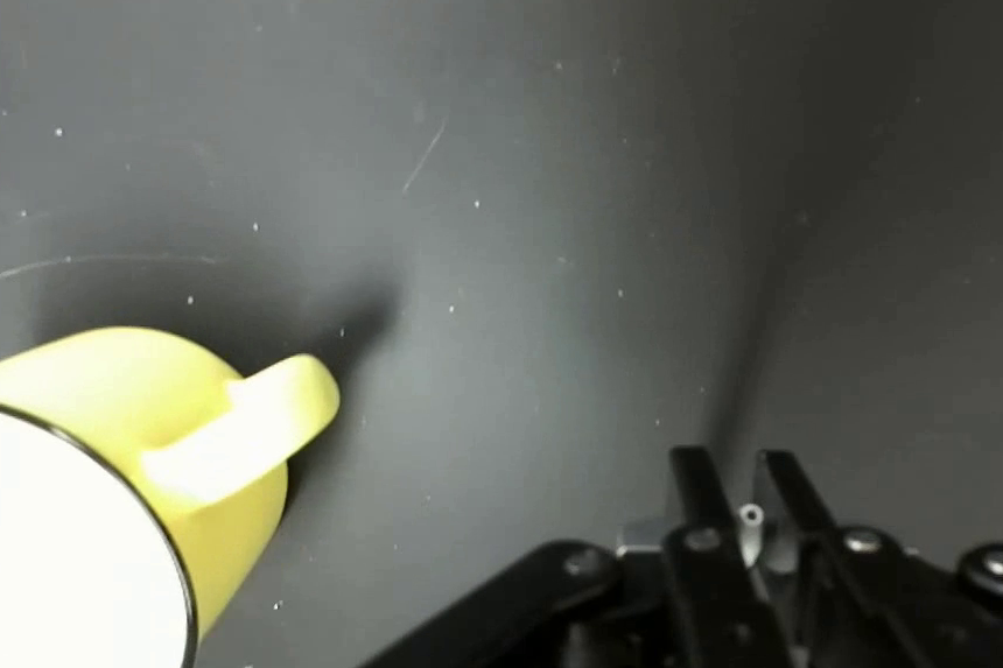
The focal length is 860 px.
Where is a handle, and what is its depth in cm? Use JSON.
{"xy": [203, 470], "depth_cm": 19.2}
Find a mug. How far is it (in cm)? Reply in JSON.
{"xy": [58, 490], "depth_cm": 18.3}
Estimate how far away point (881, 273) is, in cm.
25.6
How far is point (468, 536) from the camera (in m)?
0.285
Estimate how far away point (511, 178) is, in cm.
24.6
